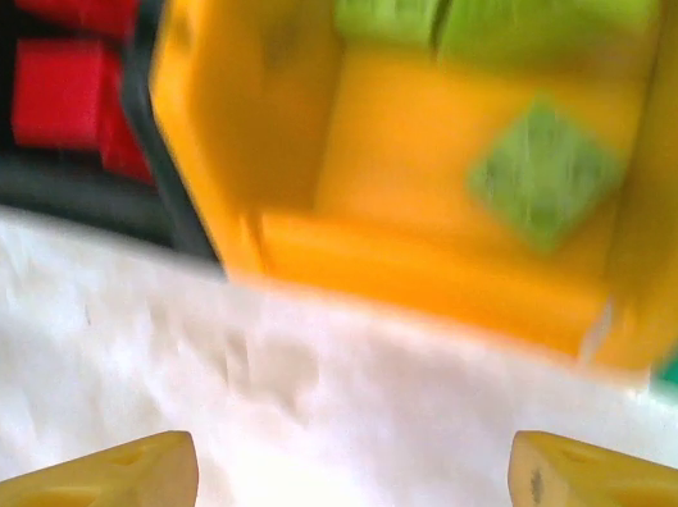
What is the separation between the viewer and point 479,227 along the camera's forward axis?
16.3cm

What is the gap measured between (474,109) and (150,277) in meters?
0.14

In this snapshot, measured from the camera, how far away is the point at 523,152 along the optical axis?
143mm

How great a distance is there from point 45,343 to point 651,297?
23.2 cm

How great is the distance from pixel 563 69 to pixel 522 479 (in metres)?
0.13

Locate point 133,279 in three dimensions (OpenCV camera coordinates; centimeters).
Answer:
(-8.5, 1.1, 21.0)

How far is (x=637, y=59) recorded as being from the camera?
0.15 m

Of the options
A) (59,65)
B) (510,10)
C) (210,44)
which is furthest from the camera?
(59,65)

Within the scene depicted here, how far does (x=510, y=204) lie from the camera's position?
0.486 feet

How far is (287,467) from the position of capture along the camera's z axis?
0.608 ft

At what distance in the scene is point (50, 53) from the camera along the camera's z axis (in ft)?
0.60

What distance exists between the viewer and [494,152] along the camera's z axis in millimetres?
148

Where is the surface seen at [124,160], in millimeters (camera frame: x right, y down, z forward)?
(-67, -29, 159)

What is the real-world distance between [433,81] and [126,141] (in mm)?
102

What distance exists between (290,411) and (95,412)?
0.09 meters

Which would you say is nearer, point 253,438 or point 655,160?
point 655,160

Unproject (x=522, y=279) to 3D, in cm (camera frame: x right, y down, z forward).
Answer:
(4.4, 0.6, 12.0)

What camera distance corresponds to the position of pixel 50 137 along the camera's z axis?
18.2 cm

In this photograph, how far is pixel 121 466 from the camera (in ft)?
0.25

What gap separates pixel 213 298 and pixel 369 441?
0.262ft

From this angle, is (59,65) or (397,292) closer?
(397,292)

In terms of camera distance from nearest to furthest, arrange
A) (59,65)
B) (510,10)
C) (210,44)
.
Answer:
(210,44) < (510,10) < (59,65)

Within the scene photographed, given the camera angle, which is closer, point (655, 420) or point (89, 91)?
point (655, 420)
